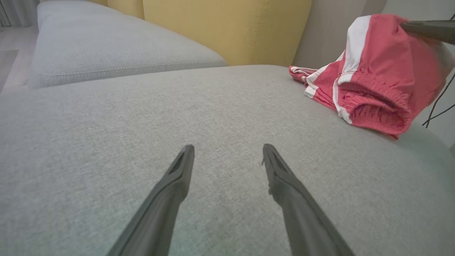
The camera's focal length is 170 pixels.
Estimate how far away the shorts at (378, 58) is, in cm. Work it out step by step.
Actual span ≈ 16.3 cm
Opposite edges: (340, 117), (405, 19)
Span in pixels = √((405 - 340)² + (117 - 19)²) = 118 px
Distance = focal length · actual span / span in pixels = 170 · 16.3 / 118 = 23.5 cm
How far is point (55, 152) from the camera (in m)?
0.124
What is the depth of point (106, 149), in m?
0.135
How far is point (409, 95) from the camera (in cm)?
22.8
